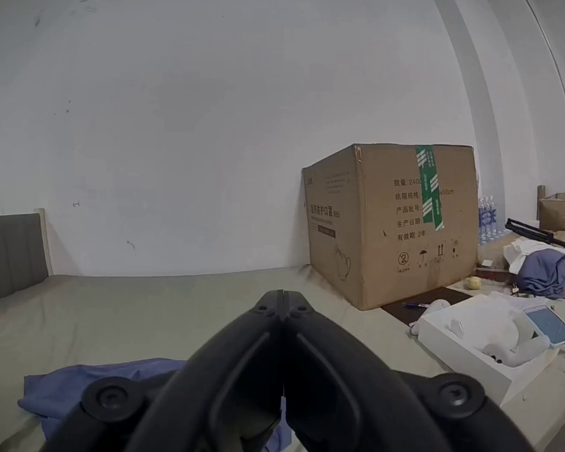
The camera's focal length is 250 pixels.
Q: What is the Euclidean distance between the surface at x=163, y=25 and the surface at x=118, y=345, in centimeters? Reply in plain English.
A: Straight-line distance, the surface at x=163, y=25 to the surface at x=118, y=345: 159.1 cm.
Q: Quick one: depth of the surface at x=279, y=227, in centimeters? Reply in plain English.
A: The range from the camera to the surface at x=279, y=227 is 127.4 cm.
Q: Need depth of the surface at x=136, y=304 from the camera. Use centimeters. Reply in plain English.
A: Seen from the camera, the surface at x=136, y=304 lies at a depth of 79.7 cm.
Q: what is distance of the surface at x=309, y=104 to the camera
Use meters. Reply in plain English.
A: The distance from the camera to the surface at x=309, y=104 is 1.231 m.
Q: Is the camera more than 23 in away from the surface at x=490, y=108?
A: Yes.
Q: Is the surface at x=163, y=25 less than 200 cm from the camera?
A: Yes.
